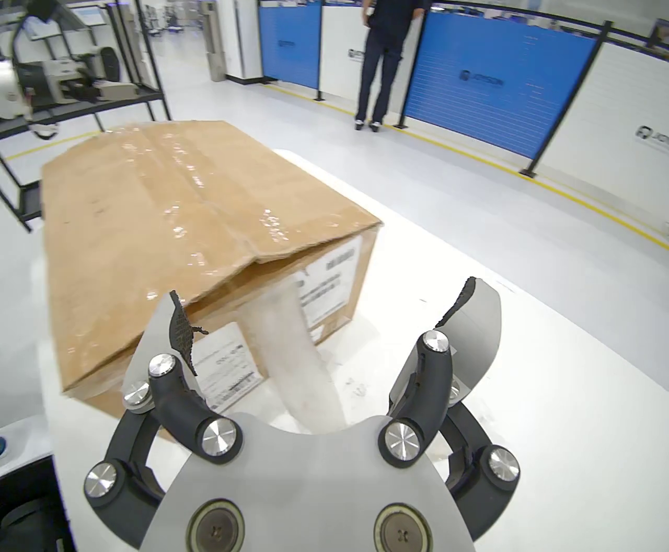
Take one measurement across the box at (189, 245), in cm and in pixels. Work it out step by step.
True span ≈ 22.7 cm
Opposite edges: (49, 297), (335, 192)
Span in pixels = √((335 − 49)² + (297 − 192)²) = 305 px
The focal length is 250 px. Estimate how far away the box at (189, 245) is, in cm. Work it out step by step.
Depth = focal length × true span ÷ span in pixels = 250 × 22.7 ÷ 305 = 18.6 cm
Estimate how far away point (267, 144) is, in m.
2.28
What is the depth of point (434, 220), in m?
1.55
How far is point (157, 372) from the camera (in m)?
0.08
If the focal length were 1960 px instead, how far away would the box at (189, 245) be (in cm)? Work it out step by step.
Depth = focal length × true span ÷ span in pixels = 1960 × 22.7 ÷ 305 = 145.9 cm
